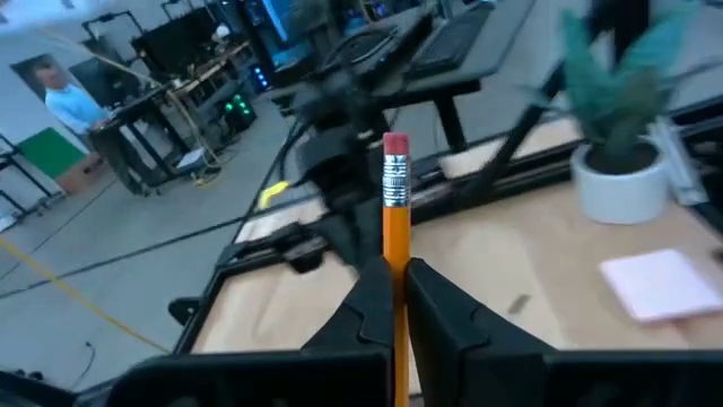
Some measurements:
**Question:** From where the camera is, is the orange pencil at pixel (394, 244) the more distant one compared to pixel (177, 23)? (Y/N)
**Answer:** N

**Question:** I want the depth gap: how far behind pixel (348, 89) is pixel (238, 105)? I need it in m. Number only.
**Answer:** 4.50

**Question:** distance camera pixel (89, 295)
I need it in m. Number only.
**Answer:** 2.95

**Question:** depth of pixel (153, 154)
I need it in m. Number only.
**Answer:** 4.08

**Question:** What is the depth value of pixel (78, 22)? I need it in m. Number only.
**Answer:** 4.51

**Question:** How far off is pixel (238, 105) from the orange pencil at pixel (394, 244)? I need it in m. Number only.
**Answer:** 5.18

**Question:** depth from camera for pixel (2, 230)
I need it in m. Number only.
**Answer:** 5.11

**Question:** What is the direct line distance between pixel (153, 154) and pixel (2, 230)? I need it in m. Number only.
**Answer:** 3.05

